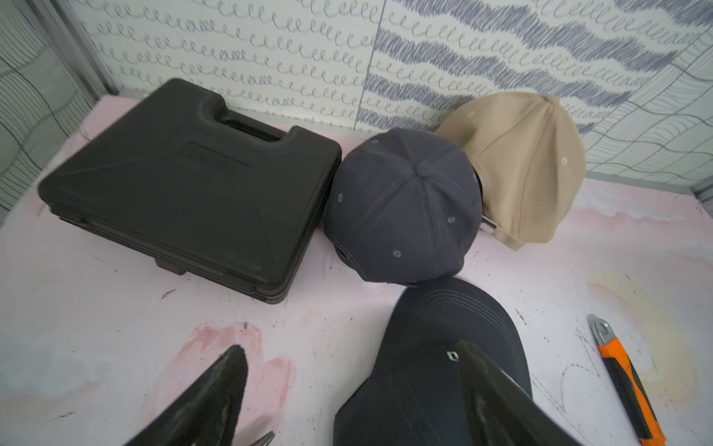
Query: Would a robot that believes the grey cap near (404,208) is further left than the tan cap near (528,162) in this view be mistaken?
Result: No.
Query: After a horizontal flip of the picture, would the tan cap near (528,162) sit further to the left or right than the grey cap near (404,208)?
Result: Left.
